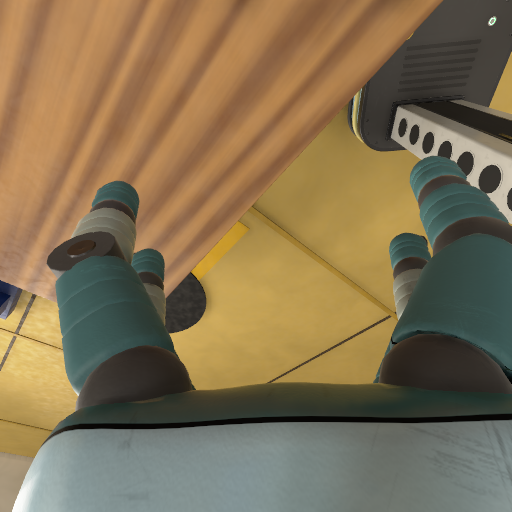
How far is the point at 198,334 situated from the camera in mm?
2156

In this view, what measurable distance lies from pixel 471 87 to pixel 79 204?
1.193 meters

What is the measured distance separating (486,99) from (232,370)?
2489mm

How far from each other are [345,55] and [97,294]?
398 mm

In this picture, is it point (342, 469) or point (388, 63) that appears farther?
point (388, 63)

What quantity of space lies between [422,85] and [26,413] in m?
4.646

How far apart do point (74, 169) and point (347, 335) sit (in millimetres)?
2171

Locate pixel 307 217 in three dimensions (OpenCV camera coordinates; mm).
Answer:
(284, -213, 1472)

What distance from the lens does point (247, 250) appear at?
1617 millimetres

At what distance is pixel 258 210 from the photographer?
144.5 cm

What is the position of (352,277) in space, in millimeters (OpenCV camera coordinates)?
(636, 142, 1757)

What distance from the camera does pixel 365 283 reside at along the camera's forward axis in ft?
5.880

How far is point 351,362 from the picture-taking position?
242.4 centimetres

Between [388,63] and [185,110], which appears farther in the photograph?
[388,63]

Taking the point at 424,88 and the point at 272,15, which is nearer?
the point at 272,15

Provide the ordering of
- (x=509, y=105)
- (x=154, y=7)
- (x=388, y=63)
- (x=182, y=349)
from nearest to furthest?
(x=154, y=7)
(x=388, y=63)
(x=509, y=105)
(x=182, y=349)

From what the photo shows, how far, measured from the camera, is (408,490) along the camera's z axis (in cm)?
2.6

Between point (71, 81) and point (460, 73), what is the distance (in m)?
1.091

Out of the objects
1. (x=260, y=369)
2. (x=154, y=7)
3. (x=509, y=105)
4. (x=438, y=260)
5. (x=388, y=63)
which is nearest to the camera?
(x=438, y=260)

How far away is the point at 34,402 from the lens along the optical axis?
295.6cm

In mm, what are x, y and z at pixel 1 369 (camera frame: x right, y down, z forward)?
(-2393, 1067, 2506)

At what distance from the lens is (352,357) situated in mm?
2371

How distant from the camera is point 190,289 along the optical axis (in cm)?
179.5
